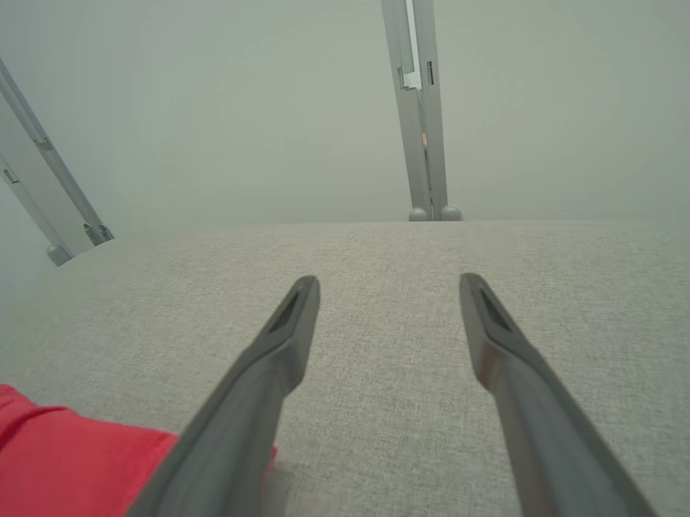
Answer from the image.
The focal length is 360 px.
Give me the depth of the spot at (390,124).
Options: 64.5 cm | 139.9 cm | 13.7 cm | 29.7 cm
64.5 cm
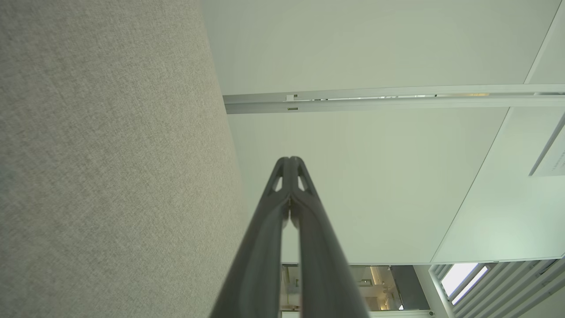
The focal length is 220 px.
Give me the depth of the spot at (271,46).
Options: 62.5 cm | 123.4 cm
62.5 cm
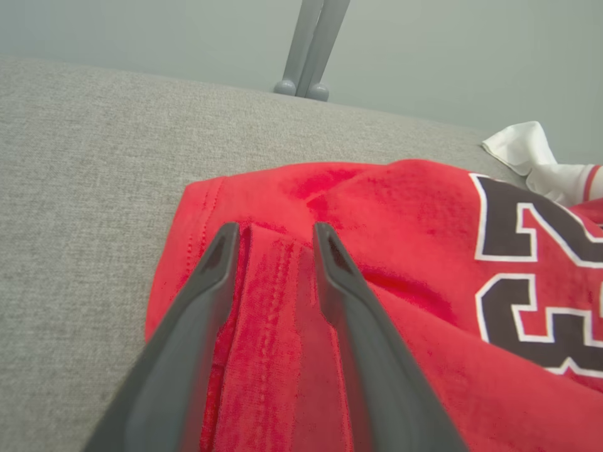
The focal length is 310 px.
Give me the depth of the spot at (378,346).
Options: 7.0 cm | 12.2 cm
7.0 cm
